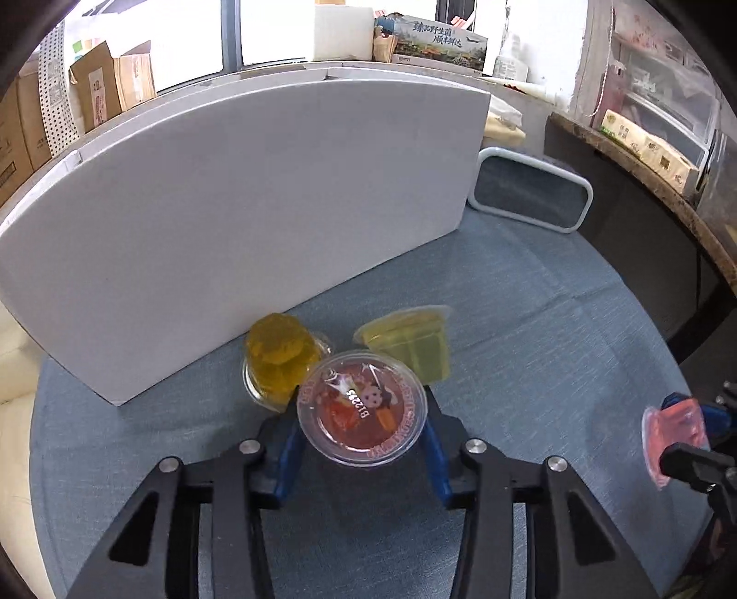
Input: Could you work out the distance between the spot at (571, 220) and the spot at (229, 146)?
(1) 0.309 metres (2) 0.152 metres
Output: 1
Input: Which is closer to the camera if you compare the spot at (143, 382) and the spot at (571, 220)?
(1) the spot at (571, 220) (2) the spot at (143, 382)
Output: 2
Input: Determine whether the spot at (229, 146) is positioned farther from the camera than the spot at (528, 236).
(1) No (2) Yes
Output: 1
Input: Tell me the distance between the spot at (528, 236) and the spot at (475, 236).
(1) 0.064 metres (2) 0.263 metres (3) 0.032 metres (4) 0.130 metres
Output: 1
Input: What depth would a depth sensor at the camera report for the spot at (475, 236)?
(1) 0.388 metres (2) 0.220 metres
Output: 2
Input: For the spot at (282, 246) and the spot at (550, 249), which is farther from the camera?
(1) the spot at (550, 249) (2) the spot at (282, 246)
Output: 1
